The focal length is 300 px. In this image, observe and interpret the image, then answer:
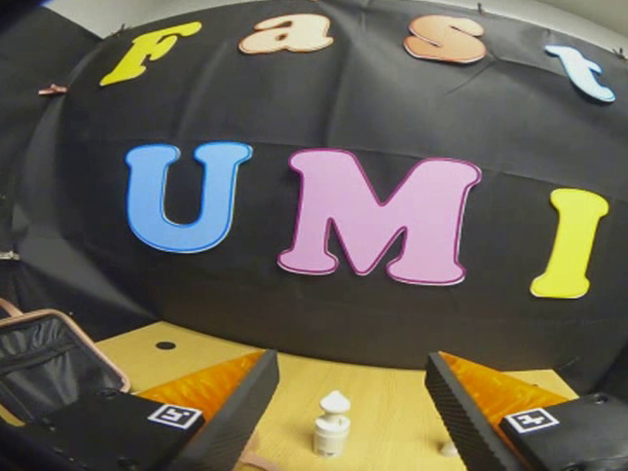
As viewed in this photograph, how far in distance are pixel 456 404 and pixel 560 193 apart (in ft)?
2.118

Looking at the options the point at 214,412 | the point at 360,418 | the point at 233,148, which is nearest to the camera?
the point at 214,412

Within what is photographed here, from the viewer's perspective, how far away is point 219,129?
2.001 ft

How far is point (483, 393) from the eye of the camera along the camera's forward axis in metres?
0.083

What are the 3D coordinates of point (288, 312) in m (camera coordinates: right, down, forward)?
(-0.059, 0.192, 0.633)

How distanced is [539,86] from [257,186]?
2.430 feet

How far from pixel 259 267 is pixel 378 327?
295 mm

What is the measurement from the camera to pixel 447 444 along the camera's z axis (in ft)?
1.034

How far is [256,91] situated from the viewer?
58.3 cm

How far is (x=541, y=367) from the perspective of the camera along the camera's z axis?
20.41 inches

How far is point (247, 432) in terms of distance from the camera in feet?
0.289

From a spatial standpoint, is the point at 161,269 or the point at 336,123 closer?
the point at 336,123

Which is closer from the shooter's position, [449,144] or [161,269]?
[449,144]

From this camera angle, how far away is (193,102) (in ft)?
2.036

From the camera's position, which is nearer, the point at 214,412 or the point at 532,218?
the point at 214,412

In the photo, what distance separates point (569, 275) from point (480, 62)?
61.7 centimetres

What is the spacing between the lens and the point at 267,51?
57.3 cm

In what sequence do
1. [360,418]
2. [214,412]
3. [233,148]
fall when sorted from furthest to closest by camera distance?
[233,148]
[360,418]
[214,412]

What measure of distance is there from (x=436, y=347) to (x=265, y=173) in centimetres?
57.1

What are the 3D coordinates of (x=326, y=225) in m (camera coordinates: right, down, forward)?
(0.024, -0.023, 0.579)

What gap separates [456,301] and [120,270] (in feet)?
2.866

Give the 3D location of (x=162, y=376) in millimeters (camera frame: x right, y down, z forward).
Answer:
(-374, 358, 536)

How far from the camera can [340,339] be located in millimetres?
618
